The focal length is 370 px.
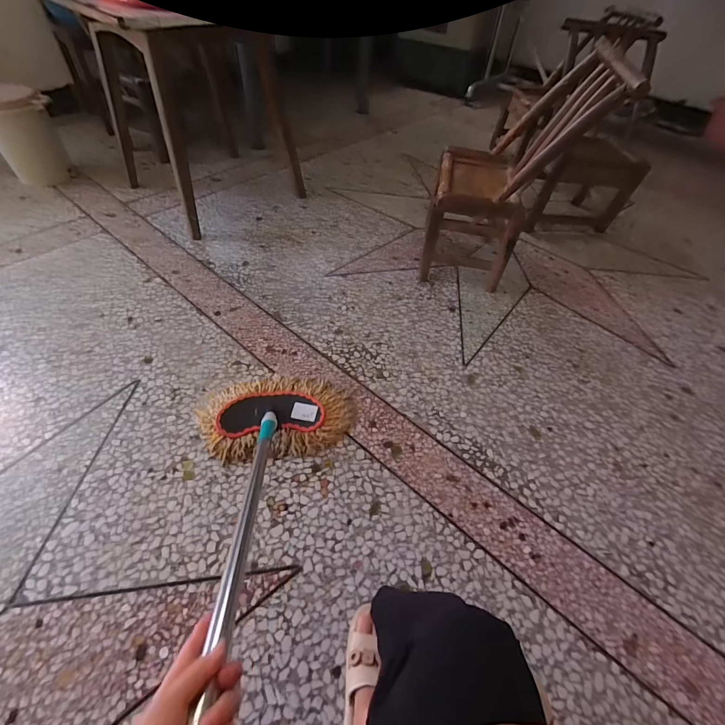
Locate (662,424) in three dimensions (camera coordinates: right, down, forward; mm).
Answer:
(782, 161, 954)

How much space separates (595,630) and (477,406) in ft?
1.629

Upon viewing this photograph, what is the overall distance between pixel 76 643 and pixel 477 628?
2.262 feet

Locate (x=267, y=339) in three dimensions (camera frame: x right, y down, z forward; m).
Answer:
(-0.281, -0.067, 1.083)

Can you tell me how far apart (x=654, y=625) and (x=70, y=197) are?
229.7cm

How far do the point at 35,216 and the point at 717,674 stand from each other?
2.353 meters

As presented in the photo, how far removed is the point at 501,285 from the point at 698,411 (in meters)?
0.668

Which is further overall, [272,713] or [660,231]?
[660,231]

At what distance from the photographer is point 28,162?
152.1 centimetres

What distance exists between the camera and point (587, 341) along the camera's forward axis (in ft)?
3.776

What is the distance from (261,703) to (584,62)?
1.724 m

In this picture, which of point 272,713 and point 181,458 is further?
point 181,458

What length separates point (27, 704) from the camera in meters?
0.564

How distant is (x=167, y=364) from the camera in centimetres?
99.3

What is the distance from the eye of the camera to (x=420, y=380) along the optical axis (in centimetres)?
102.0

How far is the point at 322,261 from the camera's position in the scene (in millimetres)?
1353

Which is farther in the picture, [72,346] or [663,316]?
[663,316]

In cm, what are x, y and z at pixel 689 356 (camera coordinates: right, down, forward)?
(98.4, -1.7, 110.0)

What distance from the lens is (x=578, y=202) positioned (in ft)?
5.780

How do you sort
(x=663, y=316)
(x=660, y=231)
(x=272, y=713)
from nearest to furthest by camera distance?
(x=272, y=713) → (x=663, y=316) → (x=660, y=231)

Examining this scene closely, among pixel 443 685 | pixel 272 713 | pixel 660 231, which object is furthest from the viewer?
pixel 660 231

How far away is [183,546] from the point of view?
71.3cm

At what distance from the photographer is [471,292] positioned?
1.287 metres
